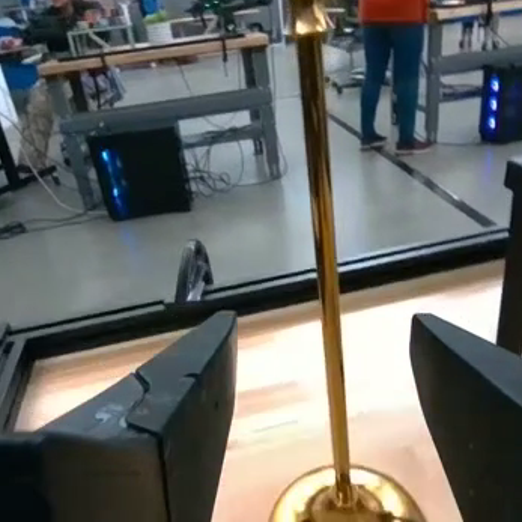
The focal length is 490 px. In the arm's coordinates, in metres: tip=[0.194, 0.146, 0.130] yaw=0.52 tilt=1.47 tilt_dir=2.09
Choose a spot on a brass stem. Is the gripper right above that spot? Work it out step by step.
Brass stem: at (318, 251)
Where the gripper would land: below the picture
Error right in the picture ≈ 0.002 m
Error up in the picture ≈ 0.039 m
Picture right, in the arm's axes = (cos(yaw), sin(yaw)) = (cos(0.52), sin(0.52)) = (0.868, 0.497)
Picture up, in the arm's axes = (-sin(yaw), cos(yaw)) = (-0.497, 0.868)
Move = error right · picture right + error up · picture up = 0.002 · (0.868, 0.497) + 0.039 · (-0.497, 0.868) = (-0.018, 0.035) m
Goal = tip + move = (0.194, 0.146) + (-0.018, 0.035) = (0.176, 0.181) m
Length of the move = √((-0.018)² + 0.035²) = 0.039 m
Lined up (within 0.02 m)? 0.039 ≥ 0.02, so no
